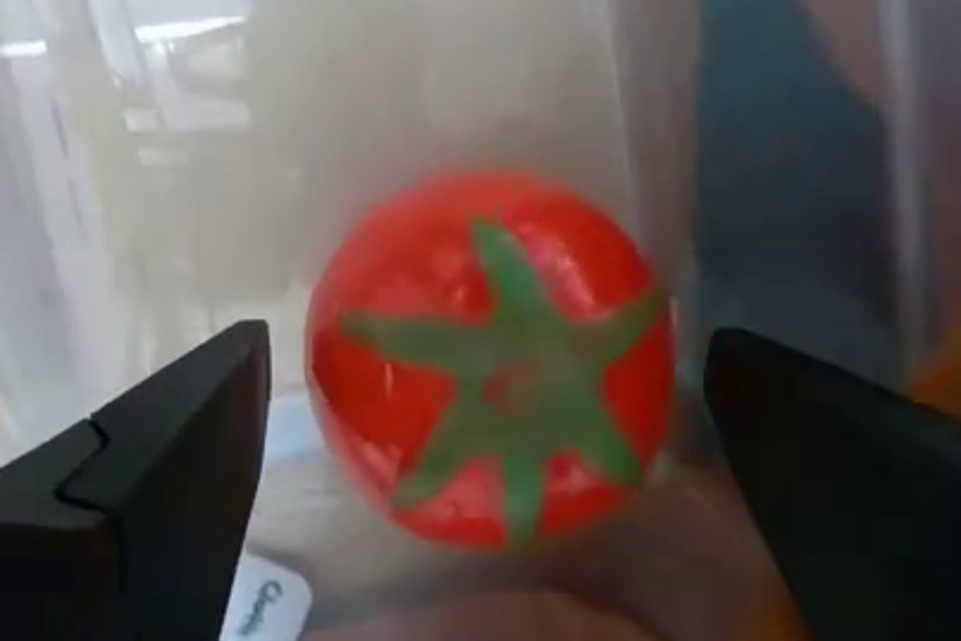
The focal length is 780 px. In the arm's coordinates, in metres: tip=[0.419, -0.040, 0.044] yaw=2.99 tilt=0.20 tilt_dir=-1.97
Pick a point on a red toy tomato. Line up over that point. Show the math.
Red toy tomato: at (490, 325)
Spot straight below the gripper: (484, 360)
Error right in the picture ≈ 0.000 m
Error up in the picture ≈ 0.007 m
Picture right, in the arm's axes = (cos(yaw), sin(yaw)) = (cos(2.99), sin(2.99)) = (-0.989, 0.151)
Picture up, in the arm's axes = (-sin(yaw), cos(yaw)) = (-0.151, -0.989)
Move = error right × picture right + error up × picture up = 0.000 × (-0.989, 0.151) + 0.007 × (-0.151, -0.989) = (-0.001, -0.007) m
New position = tip + move = (0.419, -0.040) + (-0.001, -0.007) = (0.418, -0.047) m
Distance to move = √((-0.001)² + (-0.007)²) = 0.007 m
Already lined up (within 0.02 m)? 0.007 < 0.02, so yes
